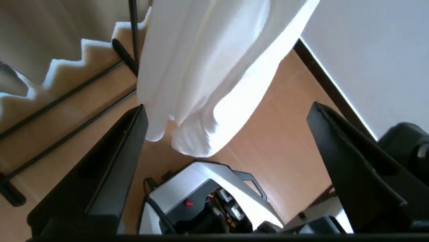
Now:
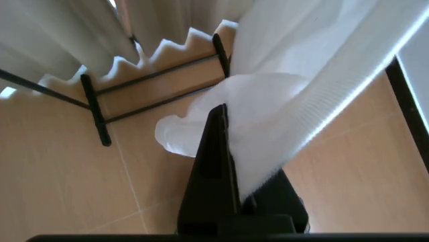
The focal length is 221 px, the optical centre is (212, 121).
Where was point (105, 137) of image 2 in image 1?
[14, 196]
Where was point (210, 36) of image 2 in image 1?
[109, 43]
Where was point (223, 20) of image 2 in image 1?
[117, 23]
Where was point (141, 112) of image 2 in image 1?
[53, 149]
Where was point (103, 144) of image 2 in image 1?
[14, 206]
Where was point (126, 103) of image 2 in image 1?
[29, 145]
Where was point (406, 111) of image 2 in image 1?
[309, 66]
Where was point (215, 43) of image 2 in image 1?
[117, 49]
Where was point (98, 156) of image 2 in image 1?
[12, 221]
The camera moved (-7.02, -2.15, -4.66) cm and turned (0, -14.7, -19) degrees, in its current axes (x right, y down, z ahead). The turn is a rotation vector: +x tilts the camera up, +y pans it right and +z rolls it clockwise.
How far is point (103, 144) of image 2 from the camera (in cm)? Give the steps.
Same point in image 1: (14, 206)
Lens distortion: small
Corrected for the turn = (14, 206) rotated by (0, 14.7, 19) degrees = (85, 142)
Shift in x = 85 - 103 = -18 px
Pixels from centre = 85 - 212 = -127 px
Depth = (focal length · move right - pixels from centre · move ahead) / shift = (221 · (-7.02) - (-127) · (-4.66)) / (-18) = (-1551.42 - 591.82) / (-18) = -2143.24 / (-18) = 119.1 cm
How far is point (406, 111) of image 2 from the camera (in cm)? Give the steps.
Same point in image 1: (309, 66)
Lens distortion: small
Corrected for the turn = (309, 66) rotated by (0, 14.7, 19) degrees = (402, 107)
Shift in x = 402 - 406 = -4 px, too small to triangulate
Depth ≈ 135.8 cm
